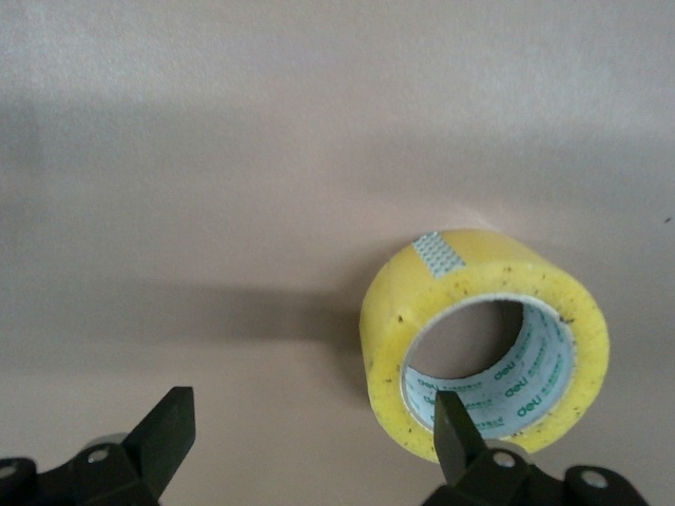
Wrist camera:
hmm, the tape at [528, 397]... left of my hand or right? right
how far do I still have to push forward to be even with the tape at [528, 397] 33 millimetres
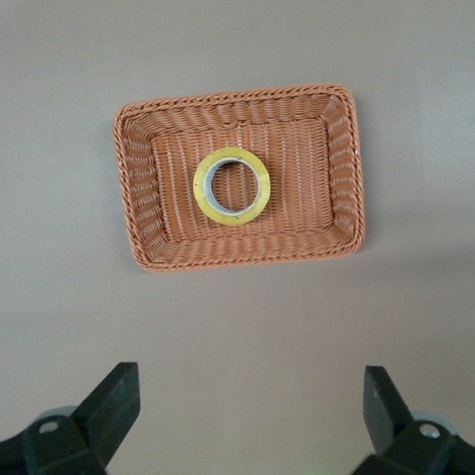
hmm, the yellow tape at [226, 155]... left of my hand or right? left
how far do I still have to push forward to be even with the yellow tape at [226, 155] 397 millimetres
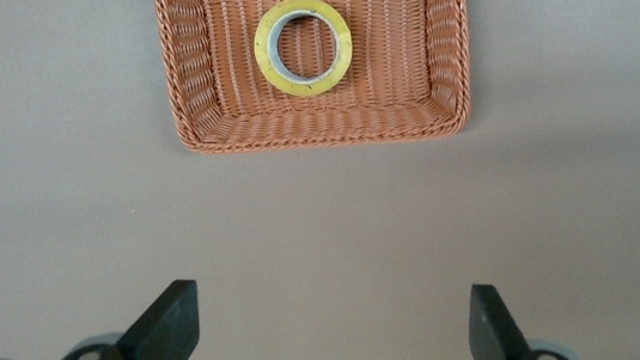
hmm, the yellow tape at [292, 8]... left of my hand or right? left
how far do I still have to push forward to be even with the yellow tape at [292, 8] 372 millimetres
